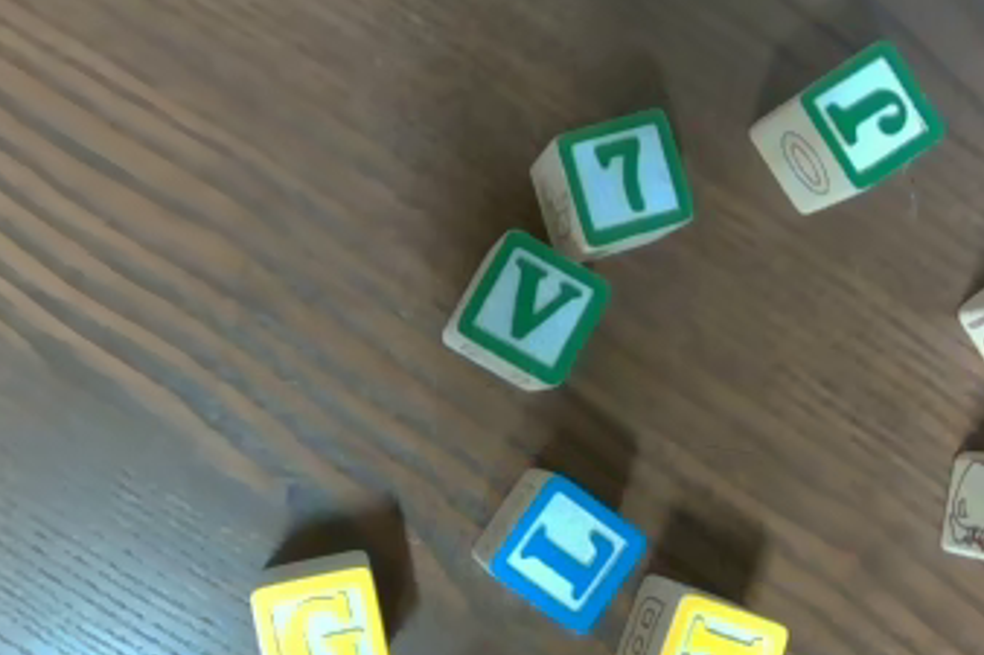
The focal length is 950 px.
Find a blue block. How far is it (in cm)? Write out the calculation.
Pixel: (569, 554)
Edge pixels: (532, 605), (601, 507)
Size in pixels = √((601 − 532)² + (605 − 507)²) = 120 px
Real size ≈ 3.0 cm
Depth = focal length × real size ÷ size in pixels = 950 × 3.0 ÷ 120 = 23.8 cm
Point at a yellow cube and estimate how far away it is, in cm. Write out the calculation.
Pixel: (315, 598)
Edge pixels: (261, 643), (381, 617)
Size in pixels = √((381 − 261)² + (643 − 617)²) = 123 px
Real size ≈ 3.0 cm
Depth = focal length × real size ÷ size in pixels = 950 × 3.0 ÷ 123 = 23.2 cm
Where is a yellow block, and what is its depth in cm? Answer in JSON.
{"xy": [723, 653], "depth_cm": 23.7}
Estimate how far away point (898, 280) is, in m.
0.27
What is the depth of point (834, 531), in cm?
27.1
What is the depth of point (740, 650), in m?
0.24
